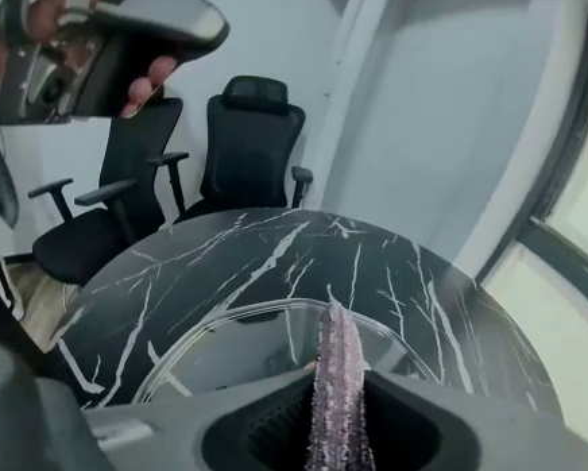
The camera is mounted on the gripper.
<question>Tell me if the spot at (209, 199) is farther away than the spot at (387, 367). Yes or no?</question>
<answer>yes</answer>
<question>Tell me if the lid at (231, 351) is farther away than the spot at (383, 177). Yes or no?</question>
<answer>no</answer>
<question>Tell me if the spot at (368, 178) is farther away than the spot at (309, 119). Yes or no?</question>
<answer>no</answer>
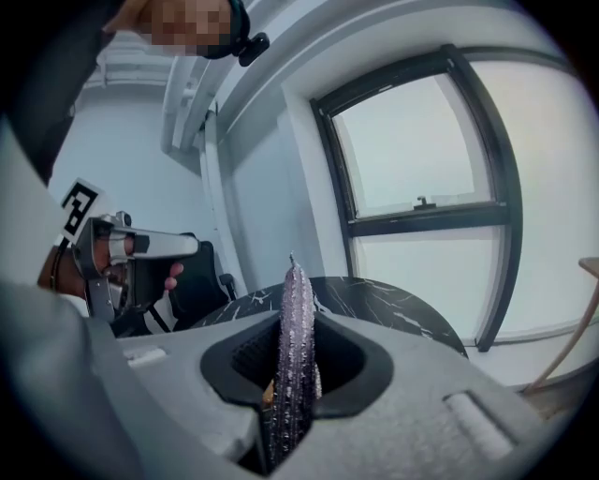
<question>Tell me if the spot at (177, 198) is farther away than the spot at (307, 123). Yes or no?</question>
<answer>yes</answer>
<question>Tell me if the spot at (226, 307) is farther away than the spot at (257, 112). Yes or no?</question>
<answer>no</answer>
